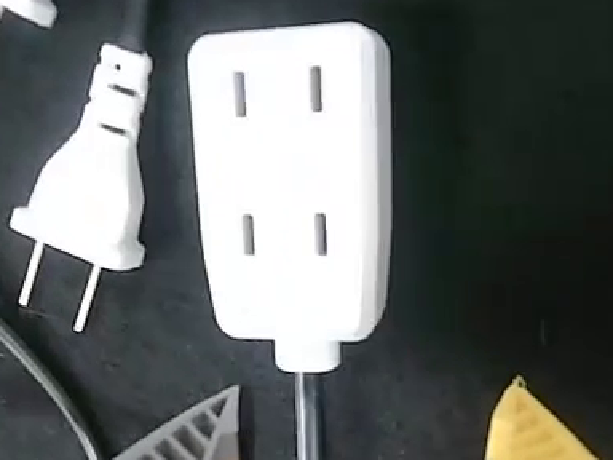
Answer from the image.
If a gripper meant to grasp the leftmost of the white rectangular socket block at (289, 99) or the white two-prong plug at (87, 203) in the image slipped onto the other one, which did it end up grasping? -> the white rectangular socket block
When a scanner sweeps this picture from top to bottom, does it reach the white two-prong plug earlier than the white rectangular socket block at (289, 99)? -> no
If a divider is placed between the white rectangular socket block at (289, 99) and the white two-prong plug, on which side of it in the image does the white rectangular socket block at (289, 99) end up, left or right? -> right
